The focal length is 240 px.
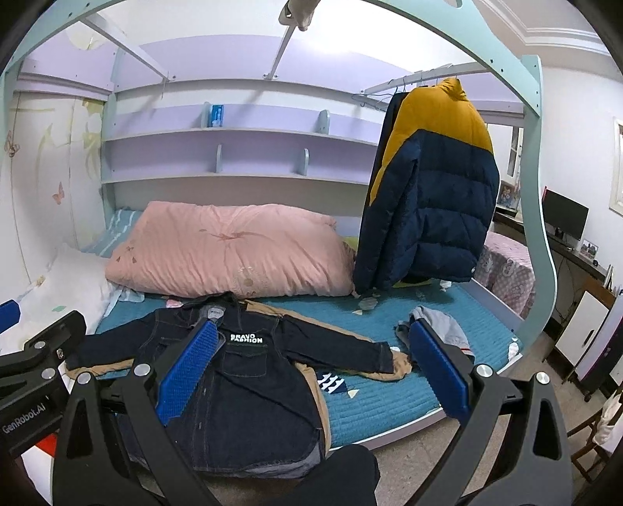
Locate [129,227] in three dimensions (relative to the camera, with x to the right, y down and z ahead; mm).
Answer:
(-1004, -162, 1049)

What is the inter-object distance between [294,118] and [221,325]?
112.8 cm

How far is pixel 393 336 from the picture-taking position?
768 millimetres

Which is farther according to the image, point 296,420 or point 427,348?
point 296,420

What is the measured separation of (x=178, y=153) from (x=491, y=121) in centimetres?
165.6

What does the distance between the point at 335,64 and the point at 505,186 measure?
189.9 cm

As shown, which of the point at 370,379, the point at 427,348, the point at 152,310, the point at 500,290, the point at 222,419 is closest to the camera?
the point at 427,348

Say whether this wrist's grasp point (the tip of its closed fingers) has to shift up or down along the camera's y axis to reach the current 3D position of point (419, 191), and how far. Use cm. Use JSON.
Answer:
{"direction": "up", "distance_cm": 24.6}

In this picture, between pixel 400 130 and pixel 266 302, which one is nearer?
pixel 400 130

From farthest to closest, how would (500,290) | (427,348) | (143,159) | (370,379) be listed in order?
(143,159)
(500,290)
(370,379)
(427,348)

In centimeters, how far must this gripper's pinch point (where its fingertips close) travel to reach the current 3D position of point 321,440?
46.1

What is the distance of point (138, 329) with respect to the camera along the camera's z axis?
0.590 m

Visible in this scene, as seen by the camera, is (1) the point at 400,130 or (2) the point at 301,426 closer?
(2) the point at 301,426

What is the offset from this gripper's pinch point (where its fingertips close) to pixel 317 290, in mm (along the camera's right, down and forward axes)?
(21, 88, 754)

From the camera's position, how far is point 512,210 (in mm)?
1797

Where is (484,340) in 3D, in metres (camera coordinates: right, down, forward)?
(0.683, 0.330, 0.723)

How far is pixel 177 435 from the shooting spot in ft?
1.123

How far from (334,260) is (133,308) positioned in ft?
2.585

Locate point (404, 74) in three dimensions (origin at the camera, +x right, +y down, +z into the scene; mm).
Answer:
(622, -1212, 1167)

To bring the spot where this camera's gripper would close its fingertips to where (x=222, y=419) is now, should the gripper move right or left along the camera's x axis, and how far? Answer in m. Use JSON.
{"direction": "left", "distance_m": 0.197}

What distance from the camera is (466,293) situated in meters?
1.047

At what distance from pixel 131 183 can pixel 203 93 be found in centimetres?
67.3

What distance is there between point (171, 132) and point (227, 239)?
0.694 meters

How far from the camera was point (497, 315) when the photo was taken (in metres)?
0.849

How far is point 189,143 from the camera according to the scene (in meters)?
1.095

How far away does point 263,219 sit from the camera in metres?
0.956

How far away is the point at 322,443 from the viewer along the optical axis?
1.334 ft
